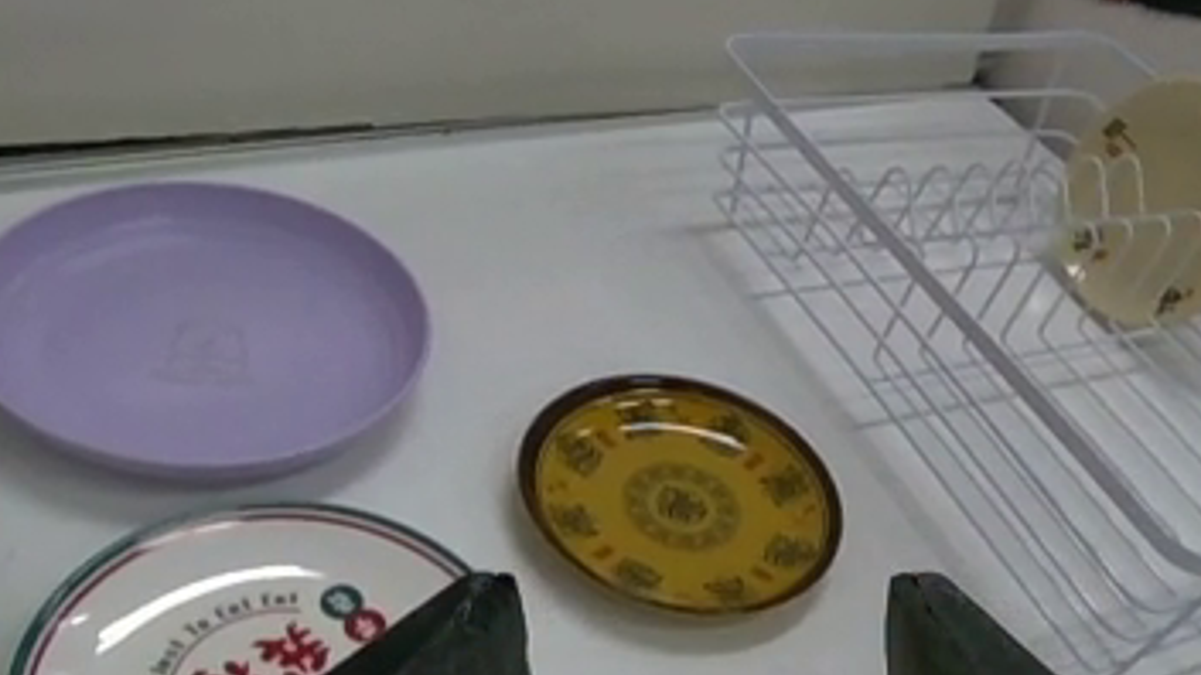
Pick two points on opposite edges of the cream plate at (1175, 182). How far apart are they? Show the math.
Actual size ≈ 14.1 cm
Opposite edges: (1165, 317), (1176, 79)
Size in the image = √((1176 - 1165)² + (317 - 79)²) = 238 px
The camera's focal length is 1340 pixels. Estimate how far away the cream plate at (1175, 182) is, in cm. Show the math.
Depth = focal length · actual size / size in the image = 1340 · 14.1 / 238 = 79.4 cm
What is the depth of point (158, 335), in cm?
60.2
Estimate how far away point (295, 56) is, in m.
0.743
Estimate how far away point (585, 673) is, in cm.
53.6
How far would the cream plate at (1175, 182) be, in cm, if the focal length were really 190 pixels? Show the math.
Depth = focal length · actual size / size in the image = 190 · 14.1 / 238 = 11.3 cm
